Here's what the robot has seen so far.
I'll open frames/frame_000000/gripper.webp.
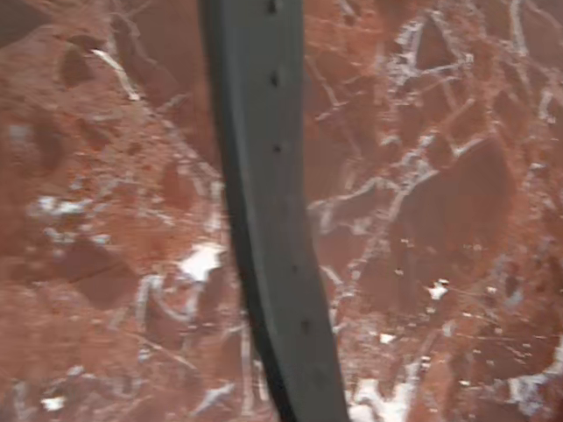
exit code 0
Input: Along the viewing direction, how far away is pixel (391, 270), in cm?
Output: 35.0 cm
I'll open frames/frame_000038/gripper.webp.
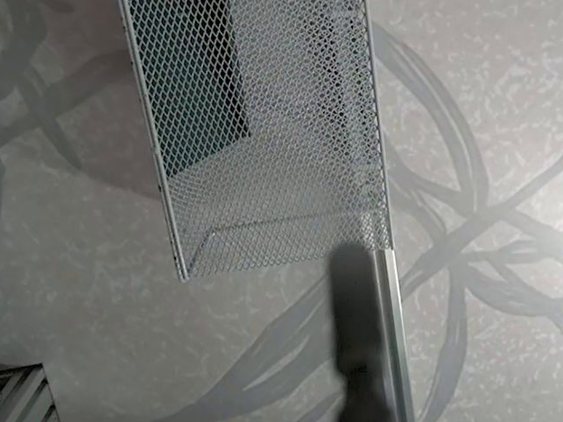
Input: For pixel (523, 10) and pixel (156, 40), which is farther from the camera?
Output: pixel (523, 10)
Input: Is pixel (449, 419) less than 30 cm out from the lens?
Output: no
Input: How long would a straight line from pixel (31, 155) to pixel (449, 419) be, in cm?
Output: 51.5 cm
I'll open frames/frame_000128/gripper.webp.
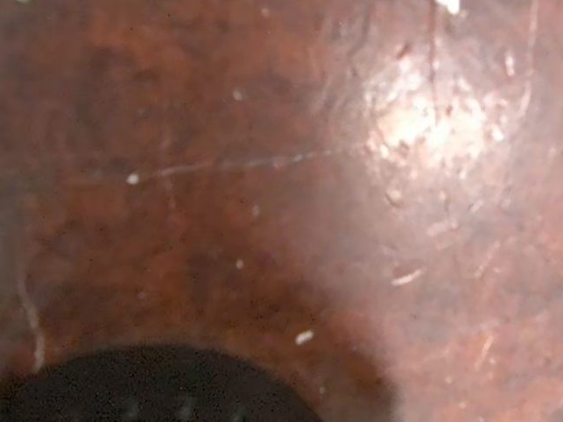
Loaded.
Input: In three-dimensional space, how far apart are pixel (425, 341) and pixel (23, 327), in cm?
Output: 5.6 cm
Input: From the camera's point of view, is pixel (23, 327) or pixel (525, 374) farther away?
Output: pixel (525, 374)
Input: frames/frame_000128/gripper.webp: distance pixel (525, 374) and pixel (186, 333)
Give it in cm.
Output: 5.9 cm
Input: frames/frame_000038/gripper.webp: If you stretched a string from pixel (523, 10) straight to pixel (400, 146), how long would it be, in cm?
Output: 17.0 cm
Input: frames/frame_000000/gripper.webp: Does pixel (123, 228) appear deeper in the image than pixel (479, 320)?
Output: no
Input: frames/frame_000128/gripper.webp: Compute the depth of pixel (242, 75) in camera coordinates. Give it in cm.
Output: 6.5 cm
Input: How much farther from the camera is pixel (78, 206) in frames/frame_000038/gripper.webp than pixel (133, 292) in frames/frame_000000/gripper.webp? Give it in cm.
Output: 34.0 cm
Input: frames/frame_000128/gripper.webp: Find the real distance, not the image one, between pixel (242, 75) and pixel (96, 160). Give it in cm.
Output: 1.9 cm
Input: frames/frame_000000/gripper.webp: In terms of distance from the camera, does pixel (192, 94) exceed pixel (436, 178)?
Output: no
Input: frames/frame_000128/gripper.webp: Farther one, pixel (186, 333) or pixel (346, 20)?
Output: pixel (186, 333)
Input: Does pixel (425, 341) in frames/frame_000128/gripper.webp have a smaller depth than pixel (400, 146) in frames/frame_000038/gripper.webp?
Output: yes
